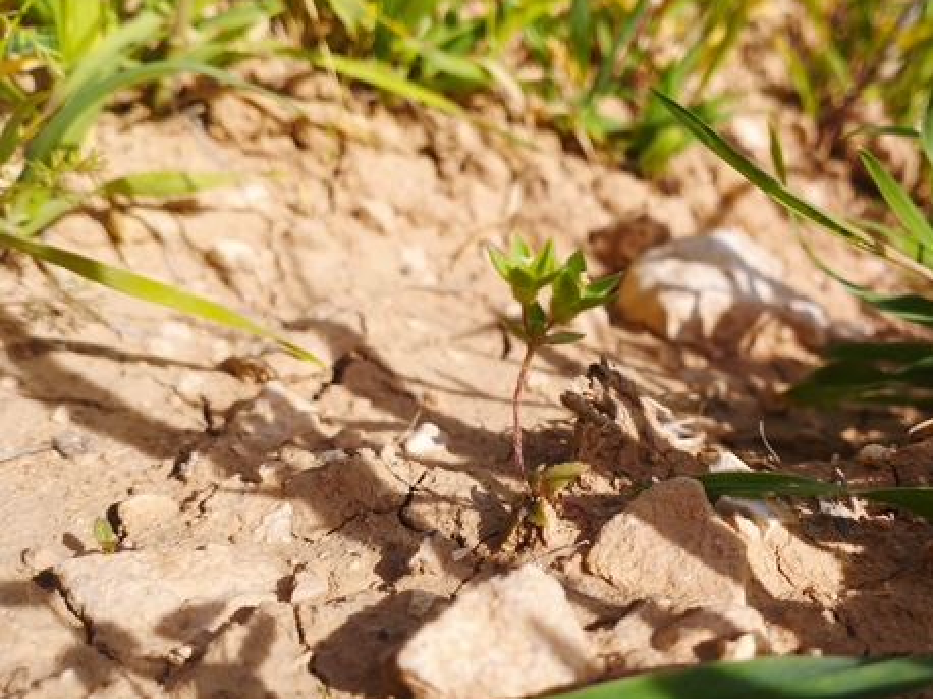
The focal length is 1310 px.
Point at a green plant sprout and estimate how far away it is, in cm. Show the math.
Location: (536, 339)
Endpoints: (536, 522), (549, 241)
Size in the image = √((549 − 536)² + (522 − 241)²) = 281 px
Actual size ≈ 5.0 cm
Distance = focal length × actual size / size in the image = 1310 × 5.0 / 281 = 23.3 cm
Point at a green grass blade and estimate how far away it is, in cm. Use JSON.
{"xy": [907, 498], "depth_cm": 22.6}
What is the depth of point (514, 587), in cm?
19.8
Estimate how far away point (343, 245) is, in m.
0.322
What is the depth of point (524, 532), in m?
0.230
